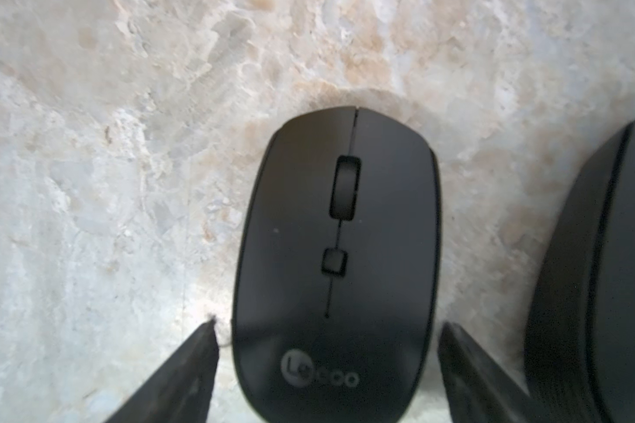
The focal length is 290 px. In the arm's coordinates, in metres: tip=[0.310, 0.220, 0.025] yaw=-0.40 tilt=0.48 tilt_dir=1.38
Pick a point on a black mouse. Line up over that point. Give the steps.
Black mouse: at (336, 264)
Where the gripper would land: (341, 341)
Gap right in the image ≈ 0.000 m
Gap up in the image ≈ 0.027 m
Image right, in the arm's axes = (cos(yaw), sin(yaw)) = (cos(-0.40), sin(-0.40)) = (0.921, -0.389)
Image up, in the arm's axes = (-sin(yaw), cos(yaw)) = (0.389, 0.921)
Move = gap right × image right + gap up × image up = 0.000 × (0.921, -0.389) + 0.027 × (0.389, 0.921) = (0.011, 0.025) m
New position = tip + move = (0.310, 0.220) + (0.011, 0.025) = (0.321, 0.245) m
Length of the move = √(0.011² + 0.025²) = 0.027 m
Lined up before moving (within 0.02 m)? 0.027 ≥ 0.02, so no
